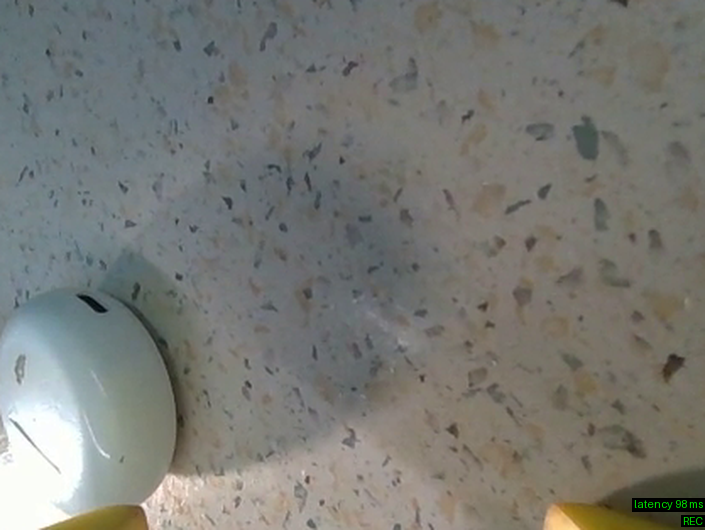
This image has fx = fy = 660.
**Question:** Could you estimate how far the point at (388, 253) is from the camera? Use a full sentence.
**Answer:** Seen from the camera, the point at (388, 253) lies at a depth of 10.2 centimeters.

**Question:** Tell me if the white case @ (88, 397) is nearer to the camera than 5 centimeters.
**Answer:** no

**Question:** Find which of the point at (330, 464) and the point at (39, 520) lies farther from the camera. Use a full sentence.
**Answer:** Comparing the point at (39, 520) and the point at (330, 464), the more distant object is the point at (39, 520).

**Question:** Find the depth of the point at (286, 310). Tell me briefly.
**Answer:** The point at (286, 310) sits 11.6 centimeters from the camera.

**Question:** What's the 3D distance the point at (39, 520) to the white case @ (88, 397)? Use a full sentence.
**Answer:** distance from the point at (39, 520) to the white case @ (88, 397) is roughly 8.8 centimeters

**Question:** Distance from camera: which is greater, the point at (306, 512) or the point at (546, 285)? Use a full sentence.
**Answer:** From the camera's viewpoint, the farther of the point at (306, 512) and the point at (546, 285) is the point at (306, 512).

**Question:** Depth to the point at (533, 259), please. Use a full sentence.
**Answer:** The estimated depth of the point at (533, 259) from the camera is 8.9 centimeters.

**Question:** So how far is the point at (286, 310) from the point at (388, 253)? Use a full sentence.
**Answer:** The distance separating the point at (286, 310) and the point at (388, 253) is roughly 2.4 centimeters.

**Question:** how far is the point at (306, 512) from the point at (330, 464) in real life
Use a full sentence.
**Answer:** The distance from the point at (330, 464) to the point at (306, 512) is 1.3 centimeters.

